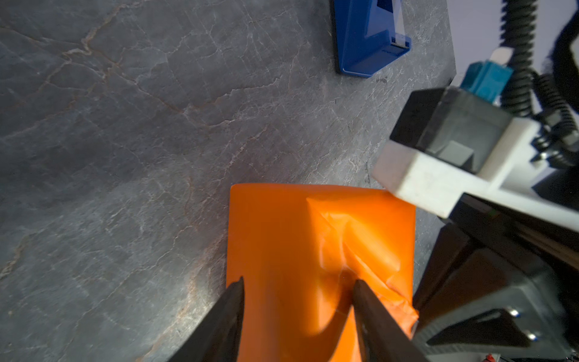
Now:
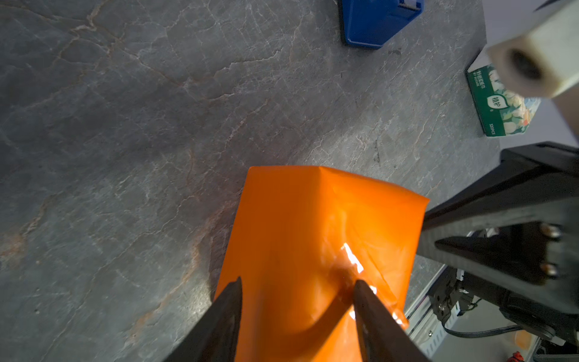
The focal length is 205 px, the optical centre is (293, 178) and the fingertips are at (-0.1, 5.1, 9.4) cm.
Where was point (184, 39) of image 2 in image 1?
[185, 65]
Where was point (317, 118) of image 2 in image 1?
[314, 142]
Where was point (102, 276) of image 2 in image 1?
[86, 322]
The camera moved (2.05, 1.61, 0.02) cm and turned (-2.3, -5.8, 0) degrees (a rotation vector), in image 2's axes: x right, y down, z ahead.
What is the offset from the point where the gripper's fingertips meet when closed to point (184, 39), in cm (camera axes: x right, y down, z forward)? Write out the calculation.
Same point in image 1: (185, 65)
Lens distortion: small
Corrected for the turn = (185, 65) rotated by (2.3, 5.8, 0) degrees = (208, 60)
Shift in x = 208 − 184 = 24 px
Pixels from centre = 208 − 293 = -85 px
Depth = (focal length × move right − pixels from centre × move ahead) / shift = (205 × 2.05 − (-85) × 0.02) / 24 = (420.25 − (-1.7)) / 24 = 421.95 / 24 = 17.6 cm
Right of the camera ≈ -9.4 cm
Down from the camera ≈ -11.2 cm
Offset = (right, down, depth) − fingertips = (-9.4, -11.2, 17.6) − (-0.1, 5.1, 9.4) = (-9.3, -16.3, 8.2) cm
Between the fingers? no
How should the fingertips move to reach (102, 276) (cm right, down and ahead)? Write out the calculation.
Same point in image 1: (86, 322)
Lens distortion: small
Corrected for the turn = (86, 322) rotated by (2.3, 5.8, 0) degrees = (128, 298)
Shift in x = 128 − 102 = 26 px
Pixels from centre = 128 − 293 = -165 px
Depth = (focal length × move right − pixels from centre × move ahead) / shift = (205 × 2.05 − (-165) × 0.02) / 26 = (420.25 − (-3.3)) / 26 = 423.55 / 26 = 16.3 cm
Right of the camera ≈ -15.3 cm
Down from the camera ≈ 7.4 cm
Offset = (right, down, depth) − fingertips = (-15.3, 7.4, 16.3) − (-0.1, 5.1, 9.4) = (-15.2, 2.3, 6.9) cm
Between the fingers? no
